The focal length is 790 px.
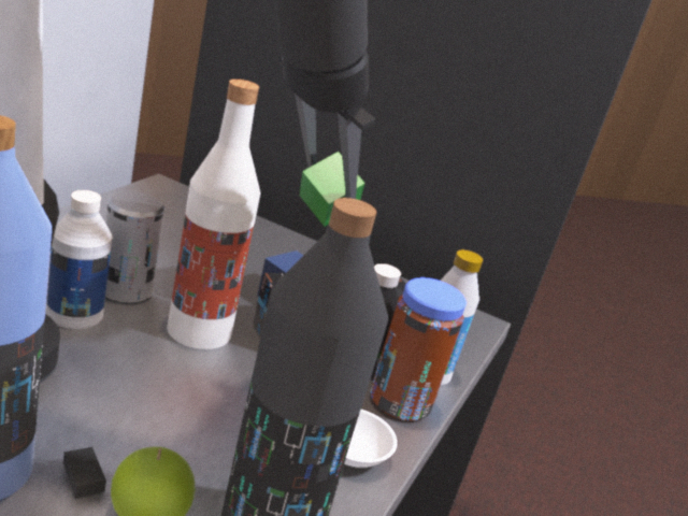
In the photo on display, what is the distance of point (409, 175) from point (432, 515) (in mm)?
611

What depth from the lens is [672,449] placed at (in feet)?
6.854

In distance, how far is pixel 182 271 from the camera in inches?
34.14

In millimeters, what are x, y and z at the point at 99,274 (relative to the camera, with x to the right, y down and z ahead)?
(-269, 18, 858)

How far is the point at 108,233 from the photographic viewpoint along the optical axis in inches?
33.65

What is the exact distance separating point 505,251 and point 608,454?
1.037 meters

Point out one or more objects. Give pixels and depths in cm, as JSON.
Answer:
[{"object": "bottle", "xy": [79, 264], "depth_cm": 83.7}, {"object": "block", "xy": [84, 472], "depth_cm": 66.8}, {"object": "cube", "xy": [326, 186], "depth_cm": 76.0}]

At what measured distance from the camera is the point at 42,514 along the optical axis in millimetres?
635

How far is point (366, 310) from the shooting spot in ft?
1.801

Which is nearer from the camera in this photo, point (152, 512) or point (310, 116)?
point (152, 512)

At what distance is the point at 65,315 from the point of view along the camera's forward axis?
863 mm

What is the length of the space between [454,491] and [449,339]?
2.079 feet

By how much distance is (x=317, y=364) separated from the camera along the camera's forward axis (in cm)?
54.9

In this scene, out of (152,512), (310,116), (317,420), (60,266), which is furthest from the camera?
(60,266)

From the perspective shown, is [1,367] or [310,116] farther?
[310,116]

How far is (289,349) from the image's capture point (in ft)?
1.809

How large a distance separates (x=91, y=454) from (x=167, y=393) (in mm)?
132

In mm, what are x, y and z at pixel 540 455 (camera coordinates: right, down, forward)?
(473, 476, 1928)
